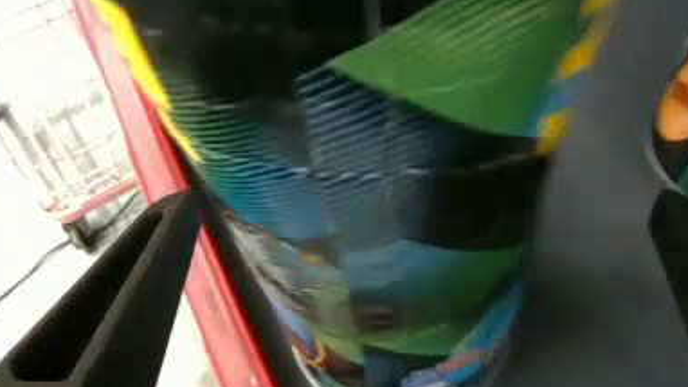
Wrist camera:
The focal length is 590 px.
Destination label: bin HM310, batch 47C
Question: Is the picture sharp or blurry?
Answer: The picture is blurry.

Question: i need the depth for the can near (379,123)
Give it in centimetres. Digits only.
Answer: 7

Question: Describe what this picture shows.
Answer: A blurry close-up shows a shiny, multicoloured object with green, blue, black and yellow patterns between dark gripper fingers, with a red edge and a bright floor to the left.

Question: How far is the spot at (8,58) from where the picture was taken, in centimetres? Digits only.
Answer: 149

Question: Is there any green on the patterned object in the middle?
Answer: Yes, there is.

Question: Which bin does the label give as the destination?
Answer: The label gives bin HM310 as the destination.

